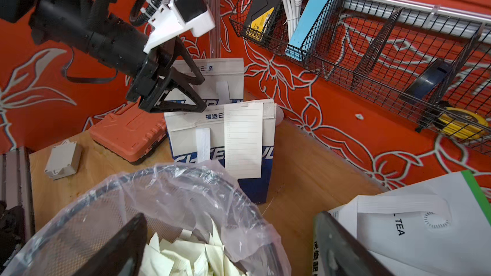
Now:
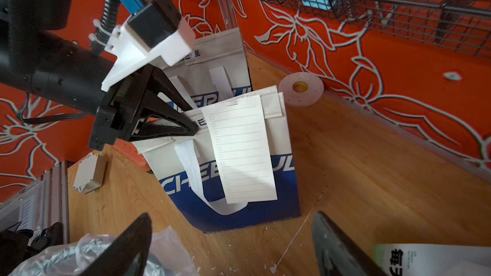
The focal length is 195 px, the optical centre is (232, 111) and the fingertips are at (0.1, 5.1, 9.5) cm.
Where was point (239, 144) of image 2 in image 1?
[242, 134]
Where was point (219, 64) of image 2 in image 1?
[225, 79]
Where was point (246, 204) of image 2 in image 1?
[236, 181]
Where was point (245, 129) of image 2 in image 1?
[249, 124]
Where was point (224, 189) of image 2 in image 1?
[225, 167]
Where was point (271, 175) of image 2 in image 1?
[260, 159]
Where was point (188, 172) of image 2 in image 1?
[199, 153]
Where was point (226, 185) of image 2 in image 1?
[228, 164]
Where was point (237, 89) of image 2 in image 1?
[233, 100]
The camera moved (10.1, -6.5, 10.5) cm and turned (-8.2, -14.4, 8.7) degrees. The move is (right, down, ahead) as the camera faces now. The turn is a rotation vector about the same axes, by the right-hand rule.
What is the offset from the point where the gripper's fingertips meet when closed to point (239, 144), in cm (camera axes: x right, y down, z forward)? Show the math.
In image 1: (242, 134)
Lens distortion: small
Without the rotation = (242, 134) rotated by (8.2, 14.4, -8.7) degrees = (294, 101)
Disparity in x = 294 - 239 = 55 px
Pixels from centre = 294 - 232 = 62 px
Depth = (focal length · move right - pixels from centre · move ahead) / disparity = (195 · 10.1 - 62 · 10.5) / 55 = (1969.5 - 651) / 55 = 1318.5 / 55 = 24.0 cm
Right of the camera ≈ 0.8 cm
Down from the camera ≈ 3.8 cm
Offset = (right, down, depth) - fingertips = (0.8, 3.8, 24.0) - (0.1, 5.1, 9.5) = (0.7, -1.3, 14.5) cm
Between the fingers? no
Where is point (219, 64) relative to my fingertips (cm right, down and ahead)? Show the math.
In image 1: (225, 79)
Lens distortion: small
Without the rotation = (225, 79) rotated by (8.2, 14.4, -8.7) degrees = (268, 46)
Disparity in x = 268 - 219 = 49 px
Pixels from centre = 268 - 232 = 36 px
Depth = (focal length · move right - pixels from centre · move ahead) / disparity = (195 · 10.1 - 36 · 10.5) / 49 = (1969.5 - 378) / 49 = 1591.5 / 49 = 32.5 cm
Right of the camera ≈ -2.1 cm
Down from the camera ≈ -7.4 cm
Offset = (right, down, depth) - fingertips = (-2.1, -7.4, 32.5) - (0.1, 5.1, 9.5) = (-2.2, -12.5, 23.0) cm
Between the fingers? no
